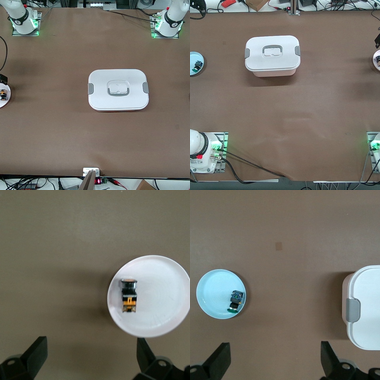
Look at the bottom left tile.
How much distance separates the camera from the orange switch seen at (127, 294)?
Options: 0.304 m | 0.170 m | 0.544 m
0.304 m
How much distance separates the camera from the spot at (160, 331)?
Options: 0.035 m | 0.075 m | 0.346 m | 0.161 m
0.346 m
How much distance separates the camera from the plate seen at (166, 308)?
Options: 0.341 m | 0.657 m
0.341 m
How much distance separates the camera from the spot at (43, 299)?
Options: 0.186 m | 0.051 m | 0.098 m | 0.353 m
0.353 m
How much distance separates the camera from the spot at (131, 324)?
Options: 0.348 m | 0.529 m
0.348 m
